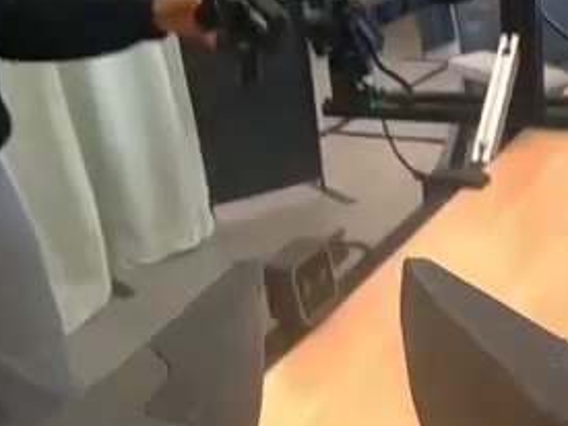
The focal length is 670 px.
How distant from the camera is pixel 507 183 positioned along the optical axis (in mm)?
646

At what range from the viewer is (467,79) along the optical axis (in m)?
0.880

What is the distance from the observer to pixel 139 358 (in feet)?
0.235

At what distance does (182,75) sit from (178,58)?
2.73 inches

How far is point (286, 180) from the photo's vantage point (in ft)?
9.841

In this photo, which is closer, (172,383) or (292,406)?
(172,383)

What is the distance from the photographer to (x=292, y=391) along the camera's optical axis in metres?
0.415

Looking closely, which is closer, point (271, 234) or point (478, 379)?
point (478, 379)

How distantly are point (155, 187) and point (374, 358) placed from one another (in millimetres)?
2215

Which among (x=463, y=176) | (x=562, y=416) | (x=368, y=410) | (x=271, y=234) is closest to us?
(x=562, y=416)

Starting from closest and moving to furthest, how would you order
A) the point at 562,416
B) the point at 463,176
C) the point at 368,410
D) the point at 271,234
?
the point at 562,416 → the point at 368,410 → the point at 463,176 → the point at 271,234

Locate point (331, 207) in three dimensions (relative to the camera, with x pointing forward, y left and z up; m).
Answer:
(2.893, -0.204, 0.027)

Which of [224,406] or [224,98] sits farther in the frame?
[224,98]

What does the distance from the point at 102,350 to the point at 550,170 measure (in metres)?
1.766

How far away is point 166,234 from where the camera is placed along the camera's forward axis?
2648 millimetres

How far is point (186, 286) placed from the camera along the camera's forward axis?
2.440 metres

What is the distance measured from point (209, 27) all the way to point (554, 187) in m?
0.422

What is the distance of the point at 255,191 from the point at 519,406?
2931mm

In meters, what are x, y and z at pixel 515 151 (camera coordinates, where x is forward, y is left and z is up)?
(0.716, -0.248, 0.066)

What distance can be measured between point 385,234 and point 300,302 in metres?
0.157

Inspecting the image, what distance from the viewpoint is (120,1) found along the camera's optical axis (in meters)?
0.796

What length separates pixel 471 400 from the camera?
3.11 inches

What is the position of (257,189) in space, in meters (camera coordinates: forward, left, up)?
(2.991, 0.120, 0.110)
